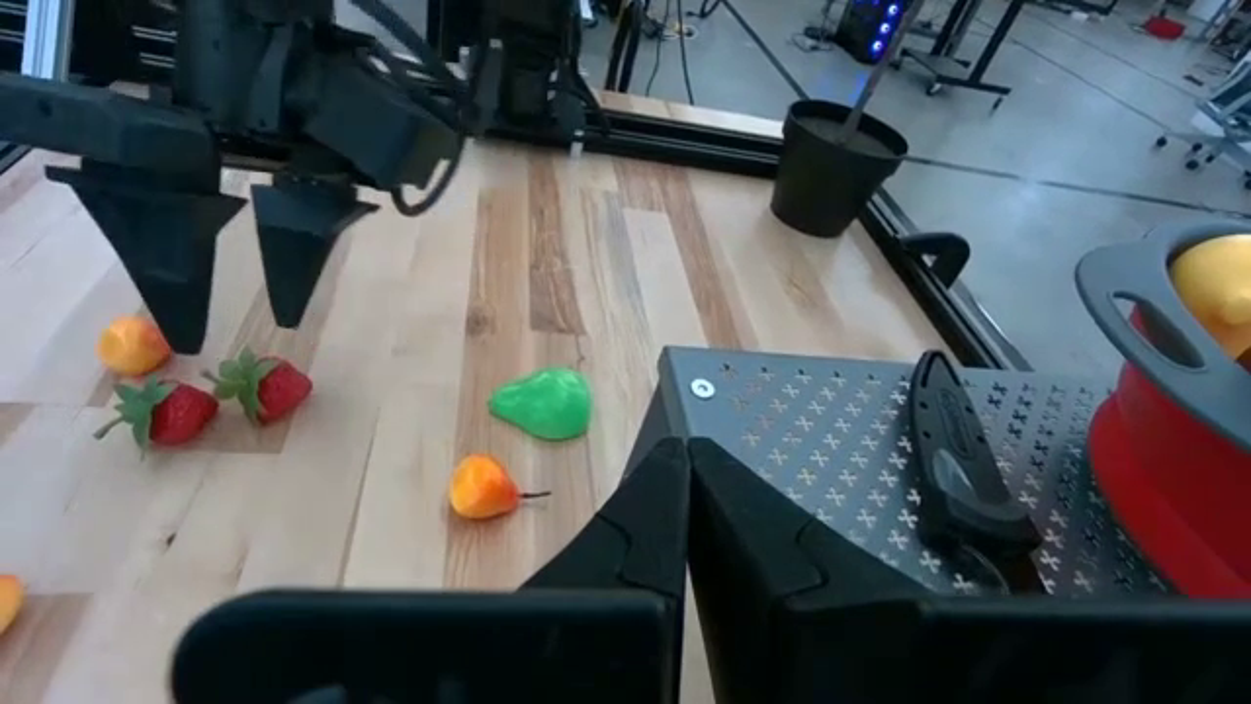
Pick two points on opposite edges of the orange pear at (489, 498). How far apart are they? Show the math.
Physical size ≈ 2.6 cm
Edge pixels: (476, 519), (506, 473)
Size in the image = √((506 − 476)² + (519 − 473)²) = 55 px
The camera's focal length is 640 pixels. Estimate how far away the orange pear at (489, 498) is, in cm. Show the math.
Distance from the camera = focal length × physical size ÷ size in the image = 640 × 2.6 ÷ 55 = 30.3 cm
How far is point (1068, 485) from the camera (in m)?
0.244
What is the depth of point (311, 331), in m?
0.395
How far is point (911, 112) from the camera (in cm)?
392.9
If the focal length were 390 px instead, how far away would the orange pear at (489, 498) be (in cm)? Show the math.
Distance from the camera = focal length × physical size ÷ size in the image = 390 × 2.6 ÷ 55 = 18.4 cm
